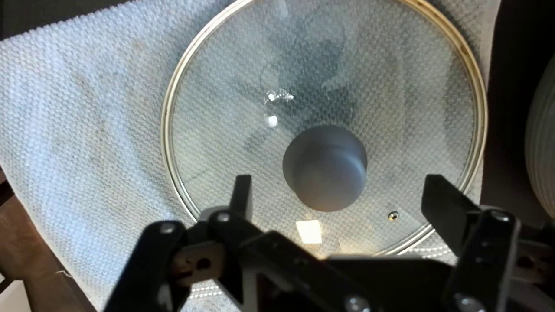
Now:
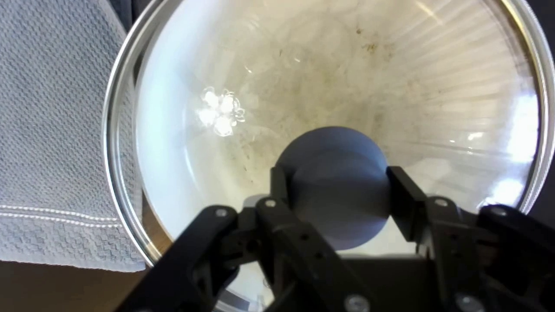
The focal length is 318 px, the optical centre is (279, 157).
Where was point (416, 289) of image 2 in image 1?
on the gripper
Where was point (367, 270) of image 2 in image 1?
on the gripper
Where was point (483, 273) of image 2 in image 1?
on the gripper
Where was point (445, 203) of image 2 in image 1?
on the gripper
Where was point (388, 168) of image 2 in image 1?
moved
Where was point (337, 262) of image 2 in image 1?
on the gripper
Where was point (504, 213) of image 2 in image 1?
on the gripper
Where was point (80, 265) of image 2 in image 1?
hidden
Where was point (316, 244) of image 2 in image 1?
on the gripper
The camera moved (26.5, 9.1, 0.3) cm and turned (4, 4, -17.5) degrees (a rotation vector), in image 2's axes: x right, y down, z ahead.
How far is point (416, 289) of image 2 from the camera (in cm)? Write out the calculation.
Match in image 1: it moves with the camera, so can't triangulate
Estimated depth: about 8.4 cm
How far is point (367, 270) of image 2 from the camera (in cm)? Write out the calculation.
Match in image 1: it moves with the camera, so can't triangulate
Estimated depth: about 9.2 cm
